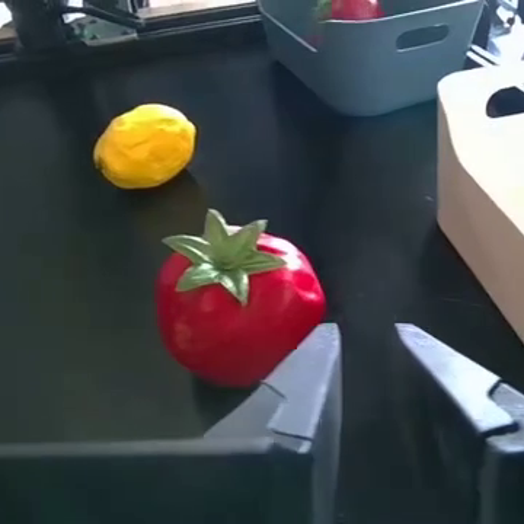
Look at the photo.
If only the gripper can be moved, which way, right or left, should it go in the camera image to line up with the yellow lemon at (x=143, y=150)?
Left
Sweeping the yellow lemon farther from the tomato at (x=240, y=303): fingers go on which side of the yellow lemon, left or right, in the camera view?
Right
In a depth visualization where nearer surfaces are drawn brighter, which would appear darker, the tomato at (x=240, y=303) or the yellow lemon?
The yellow lemon
